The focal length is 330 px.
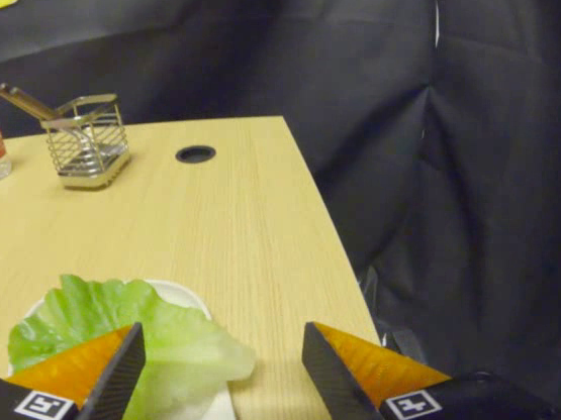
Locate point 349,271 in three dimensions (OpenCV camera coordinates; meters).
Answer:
(0.056, 0.056, 0.255)

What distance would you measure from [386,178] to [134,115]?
0.633 m

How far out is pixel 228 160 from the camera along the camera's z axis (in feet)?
1.401

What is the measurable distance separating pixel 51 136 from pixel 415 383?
0.418 metres

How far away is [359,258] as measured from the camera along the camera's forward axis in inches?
39.72

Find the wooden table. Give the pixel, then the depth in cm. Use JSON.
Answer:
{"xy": [198, 229], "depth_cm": 29.9}

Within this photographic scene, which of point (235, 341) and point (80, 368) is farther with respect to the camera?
point (235, 341)

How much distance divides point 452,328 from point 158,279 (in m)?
0.698

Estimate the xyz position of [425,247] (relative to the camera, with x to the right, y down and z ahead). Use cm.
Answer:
(36.9, 11.4, 76.3)

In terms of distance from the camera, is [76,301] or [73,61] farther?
[73,61]

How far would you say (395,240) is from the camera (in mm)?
909

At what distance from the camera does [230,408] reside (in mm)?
146

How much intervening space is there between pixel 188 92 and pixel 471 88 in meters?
0.591

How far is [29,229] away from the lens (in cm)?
28.0

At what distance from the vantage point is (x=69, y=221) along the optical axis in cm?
29.9

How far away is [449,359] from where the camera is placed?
63.0 centimetres

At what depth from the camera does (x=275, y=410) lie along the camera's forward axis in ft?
0.497

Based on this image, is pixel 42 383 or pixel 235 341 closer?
pixel 42 383
